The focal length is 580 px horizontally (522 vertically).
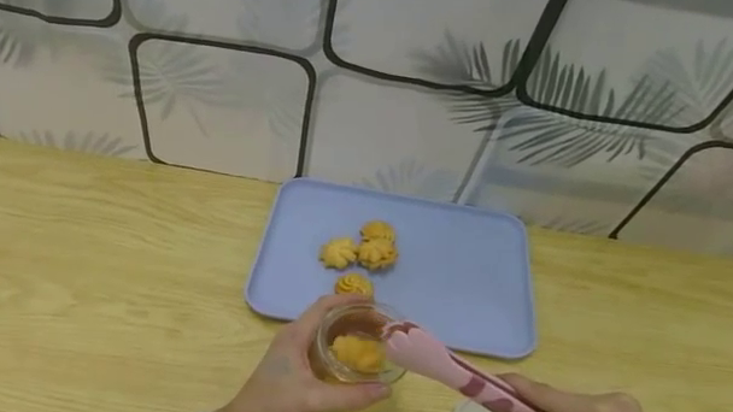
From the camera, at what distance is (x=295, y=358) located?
1.453 ft

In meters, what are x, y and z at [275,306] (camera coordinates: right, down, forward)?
(-0.093, 0.114, 0.580)

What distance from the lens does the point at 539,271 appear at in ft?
2.23

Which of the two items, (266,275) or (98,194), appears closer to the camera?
(266,275)

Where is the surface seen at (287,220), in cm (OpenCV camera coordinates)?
(-9.0, 1.9, 65.6)

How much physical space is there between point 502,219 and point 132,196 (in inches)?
17.48

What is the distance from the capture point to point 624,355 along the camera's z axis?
59.7 cm

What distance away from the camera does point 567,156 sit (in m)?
0.64

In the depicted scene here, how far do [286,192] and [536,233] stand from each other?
31.6 centimetres

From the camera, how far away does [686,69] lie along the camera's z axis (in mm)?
545

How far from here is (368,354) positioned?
1.418 ft

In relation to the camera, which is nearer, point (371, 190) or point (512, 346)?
point (512, 346)

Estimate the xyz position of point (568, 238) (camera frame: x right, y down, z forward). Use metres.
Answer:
(0.250, 0.046, 0.734)

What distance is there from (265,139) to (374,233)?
0.568 feet

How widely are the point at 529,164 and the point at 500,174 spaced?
35mm

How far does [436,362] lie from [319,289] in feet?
0.74

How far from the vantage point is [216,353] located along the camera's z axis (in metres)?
0.54

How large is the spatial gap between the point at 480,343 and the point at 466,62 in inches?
12.29

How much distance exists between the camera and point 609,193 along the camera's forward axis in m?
0.67

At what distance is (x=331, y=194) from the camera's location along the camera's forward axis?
707mm
